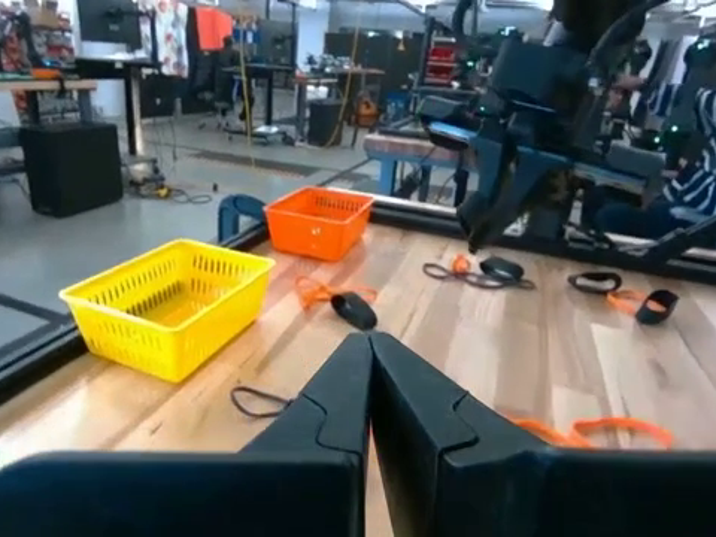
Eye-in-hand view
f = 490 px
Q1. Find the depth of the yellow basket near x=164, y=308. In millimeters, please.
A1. About 464 millimeters

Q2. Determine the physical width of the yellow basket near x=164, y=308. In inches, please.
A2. About 6.4 inches

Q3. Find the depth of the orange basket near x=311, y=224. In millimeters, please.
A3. About 610 millimeters

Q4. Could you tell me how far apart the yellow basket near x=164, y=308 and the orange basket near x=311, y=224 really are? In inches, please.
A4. About 8.7 inches

